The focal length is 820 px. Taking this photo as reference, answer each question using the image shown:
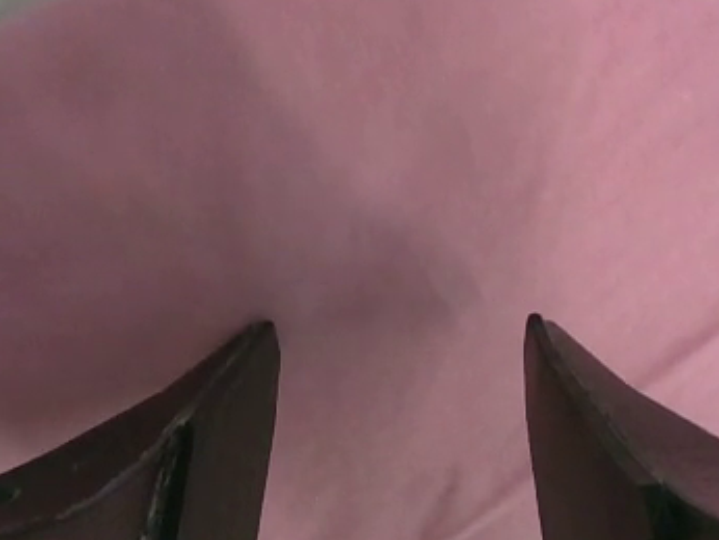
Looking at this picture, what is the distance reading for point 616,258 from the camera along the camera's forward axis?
0.167 meters

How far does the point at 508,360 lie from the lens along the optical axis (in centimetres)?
17.3

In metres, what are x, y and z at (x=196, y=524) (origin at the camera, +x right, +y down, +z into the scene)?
(-0.018, 0.029, 0.095)

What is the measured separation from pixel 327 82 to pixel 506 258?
0.051 metres

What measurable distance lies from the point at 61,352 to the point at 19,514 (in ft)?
0.284

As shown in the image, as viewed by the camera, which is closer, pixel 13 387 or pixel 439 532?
pixel 13 387

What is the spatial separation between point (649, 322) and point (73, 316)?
11.8 centimetres

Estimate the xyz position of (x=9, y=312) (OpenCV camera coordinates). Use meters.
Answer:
(-0.061, 0.007, 0.146)

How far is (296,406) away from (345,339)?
0.018 metres

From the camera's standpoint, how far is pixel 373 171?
148 mm

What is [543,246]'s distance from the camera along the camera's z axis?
0.162 m

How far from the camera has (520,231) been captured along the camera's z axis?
16.0 cm

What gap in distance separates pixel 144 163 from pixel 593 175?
0.276ft

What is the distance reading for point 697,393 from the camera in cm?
19.0

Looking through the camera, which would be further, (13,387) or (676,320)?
(676,320)

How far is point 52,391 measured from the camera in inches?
6.09

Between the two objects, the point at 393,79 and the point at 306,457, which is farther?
the point at 306,457

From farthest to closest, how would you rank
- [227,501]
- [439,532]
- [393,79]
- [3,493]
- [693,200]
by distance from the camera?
[439,532], [693,200], [393,79], [227,501], [3,493]

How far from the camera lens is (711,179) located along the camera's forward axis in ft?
0.536

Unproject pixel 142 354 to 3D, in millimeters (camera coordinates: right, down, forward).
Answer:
(-40, 16, 155)

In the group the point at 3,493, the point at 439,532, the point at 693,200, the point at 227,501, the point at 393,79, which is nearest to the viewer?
the point at 3,493

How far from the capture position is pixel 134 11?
127 millimetres

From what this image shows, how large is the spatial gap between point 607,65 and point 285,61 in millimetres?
60
